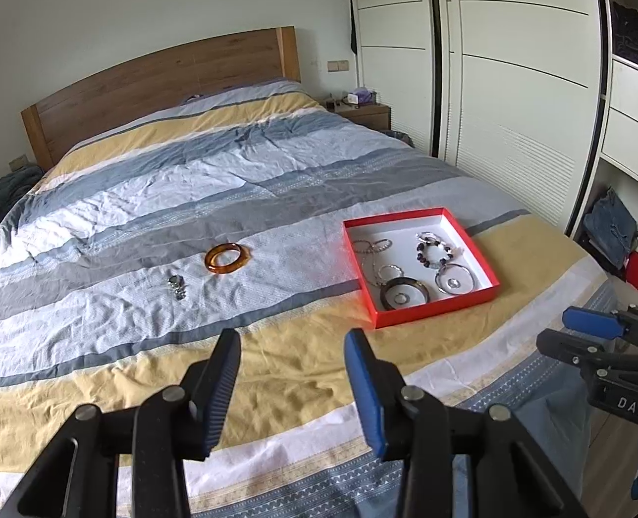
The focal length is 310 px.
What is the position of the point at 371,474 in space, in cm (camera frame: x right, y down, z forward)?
(5.8, 21.6, 24.7)

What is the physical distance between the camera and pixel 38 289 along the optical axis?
0.47 metres

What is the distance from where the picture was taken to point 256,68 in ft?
5.31

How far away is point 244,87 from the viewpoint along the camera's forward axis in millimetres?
1535

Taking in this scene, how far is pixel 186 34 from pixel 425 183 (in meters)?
1.71

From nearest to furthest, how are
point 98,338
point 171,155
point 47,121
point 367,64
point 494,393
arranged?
point 494,393 < point 98,338 < point 171,155 < point 47,121 < point 367,64

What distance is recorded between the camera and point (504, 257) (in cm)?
48.1

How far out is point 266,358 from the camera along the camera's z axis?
373 millimetres

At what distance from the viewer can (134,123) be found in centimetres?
126.3

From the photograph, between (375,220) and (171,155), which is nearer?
(375,220)

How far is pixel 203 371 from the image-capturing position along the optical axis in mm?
88

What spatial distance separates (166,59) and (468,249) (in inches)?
73.08

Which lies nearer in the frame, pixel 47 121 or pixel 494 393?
pixel 494 393

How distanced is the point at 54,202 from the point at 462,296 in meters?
1.41

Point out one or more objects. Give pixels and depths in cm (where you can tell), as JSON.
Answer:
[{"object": "amber bangle", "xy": [227, 257]}, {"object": "red box", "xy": [486, 265], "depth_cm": 43.2}, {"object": "bed", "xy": [124, 230], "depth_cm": 64.5}]

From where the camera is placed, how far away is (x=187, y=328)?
1.344 ft

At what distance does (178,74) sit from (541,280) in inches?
76.87

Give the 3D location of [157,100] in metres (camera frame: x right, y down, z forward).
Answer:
(-0.955, -0.964, 1.463)
